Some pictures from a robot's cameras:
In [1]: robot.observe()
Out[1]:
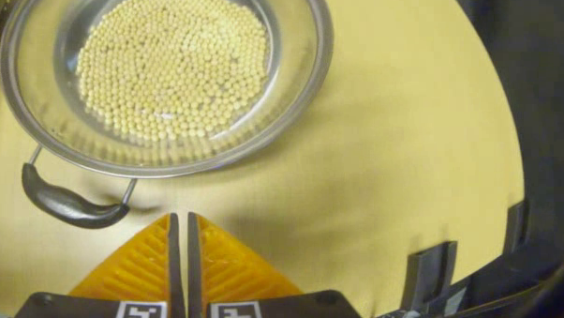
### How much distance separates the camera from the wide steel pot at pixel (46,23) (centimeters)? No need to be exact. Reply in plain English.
20cm from the camera.

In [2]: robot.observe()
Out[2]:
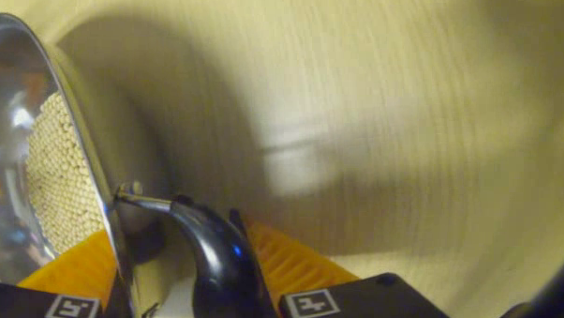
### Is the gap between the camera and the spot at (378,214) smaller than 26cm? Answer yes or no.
yes

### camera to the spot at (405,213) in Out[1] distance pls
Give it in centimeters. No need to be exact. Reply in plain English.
27cm.

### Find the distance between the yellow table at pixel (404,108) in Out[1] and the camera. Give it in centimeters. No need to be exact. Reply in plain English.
I'd estimate 30cm.

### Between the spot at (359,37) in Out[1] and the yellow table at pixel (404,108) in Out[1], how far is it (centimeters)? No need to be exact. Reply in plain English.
They're about 10cm apart.

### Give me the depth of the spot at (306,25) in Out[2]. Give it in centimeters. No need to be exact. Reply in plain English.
Maybe 13cm.

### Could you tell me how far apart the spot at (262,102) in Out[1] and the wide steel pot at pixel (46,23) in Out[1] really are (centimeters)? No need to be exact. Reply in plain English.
~23cm

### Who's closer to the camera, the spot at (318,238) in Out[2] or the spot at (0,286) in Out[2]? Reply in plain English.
I'd say the spot at (0,286) in Out[2].

